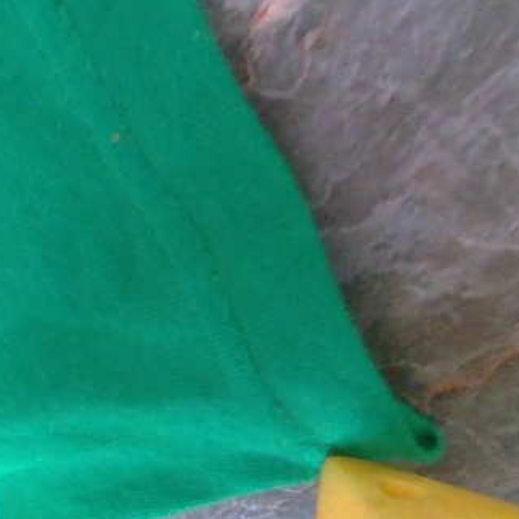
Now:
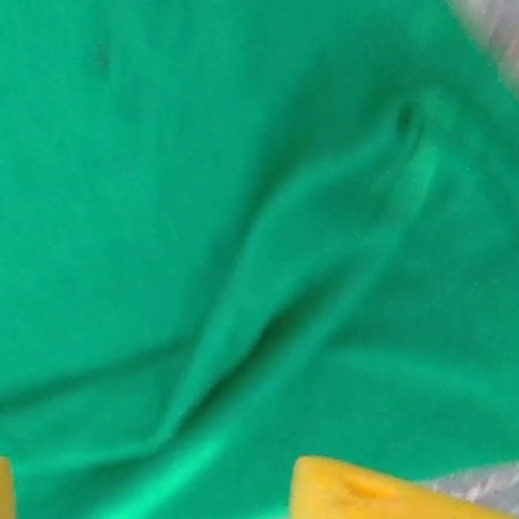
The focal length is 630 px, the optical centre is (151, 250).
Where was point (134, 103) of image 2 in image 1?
out of view
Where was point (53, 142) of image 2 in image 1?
out of view
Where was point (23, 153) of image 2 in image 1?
out of view
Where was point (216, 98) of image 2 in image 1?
out of view
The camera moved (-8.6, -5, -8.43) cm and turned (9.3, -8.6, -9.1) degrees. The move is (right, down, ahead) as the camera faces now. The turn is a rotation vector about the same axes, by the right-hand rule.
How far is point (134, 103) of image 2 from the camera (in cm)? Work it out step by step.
In image 1: out of view, so can't triangulate
Depth by eye: about 18.5 cm
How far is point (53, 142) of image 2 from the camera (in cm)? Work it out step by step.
In image 1: out of view, so can't triangulate
Depth by eye: about 20.3 cm
